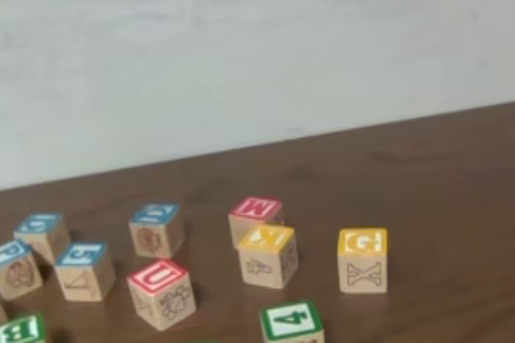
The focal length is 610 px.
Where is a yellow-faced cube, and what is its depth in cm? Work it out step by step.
Pixel: (268, 255)
Opposite edges: (267, 227), (267, 285)
Apparent span = 285 − 227 = 58 px
Actual span ≈ 3.9 cm
Distance from the camera = focal length × actual span ÷ apparent span = 610 × 3.9 ÷ 58 = 41.0 cm
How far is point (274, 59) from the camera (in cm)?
58.2
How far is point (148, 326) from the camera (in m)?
0.396
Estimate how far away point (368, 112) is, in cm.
61.5
